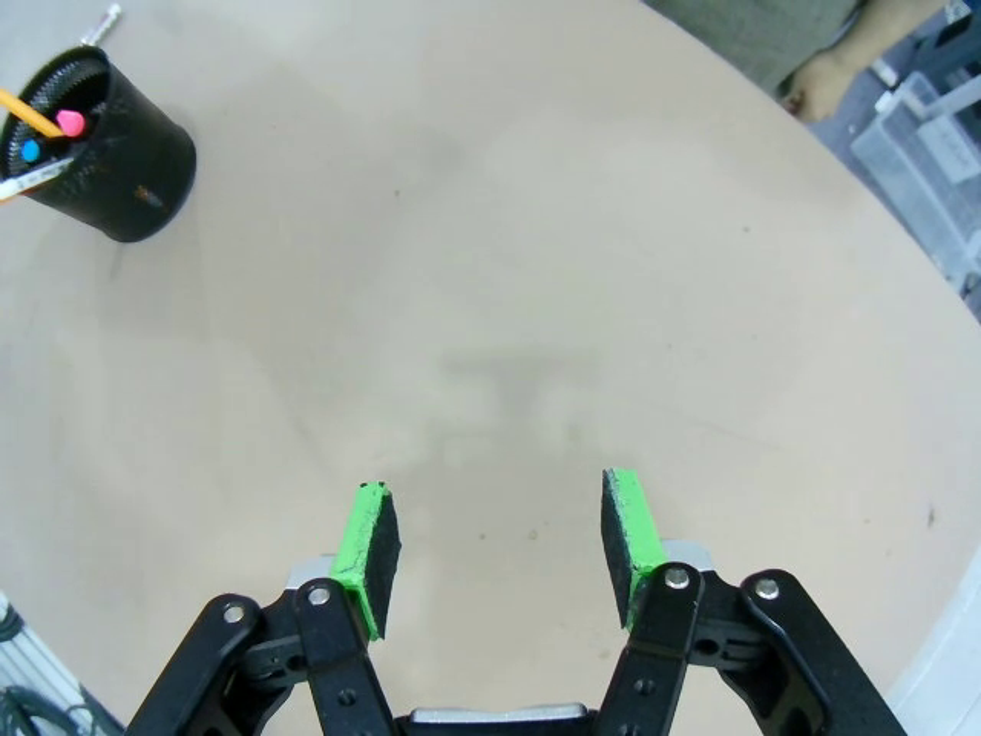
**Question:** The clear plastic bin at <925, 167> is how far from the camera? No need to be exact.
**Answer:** About 122 cm

